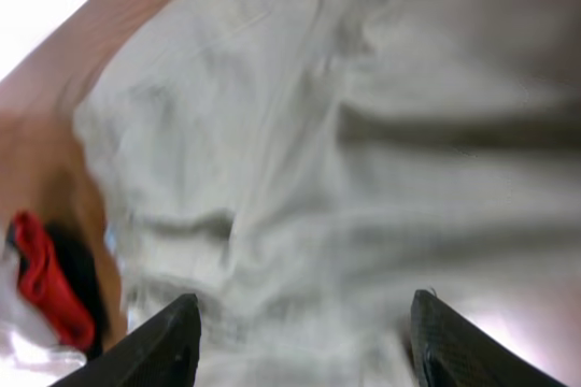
Please estimate the fingertips' distance from the white garment seen at (275, 112). Roughly is fine.
=> 18 centimetres
